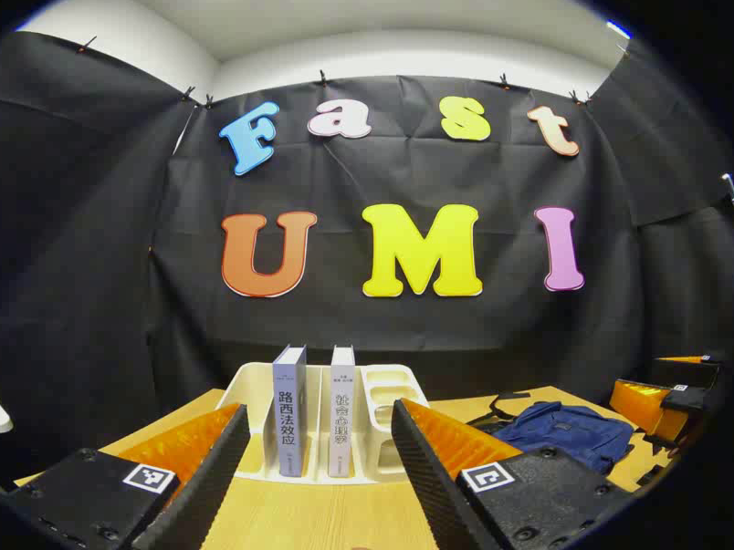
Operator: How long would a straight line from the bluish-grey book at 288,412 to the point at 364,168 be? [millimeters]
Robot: ~757 millimeters
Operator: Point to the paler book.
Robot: 342,412
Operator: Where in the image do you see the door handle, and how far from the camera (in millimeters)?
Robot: I can't spot any door handle.
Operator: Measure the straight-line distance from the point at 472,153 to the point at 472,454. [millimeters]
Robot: I get 936 millimeters.
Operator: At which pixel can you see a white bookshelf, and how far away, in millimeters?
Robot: 249,390, 491 millimeters
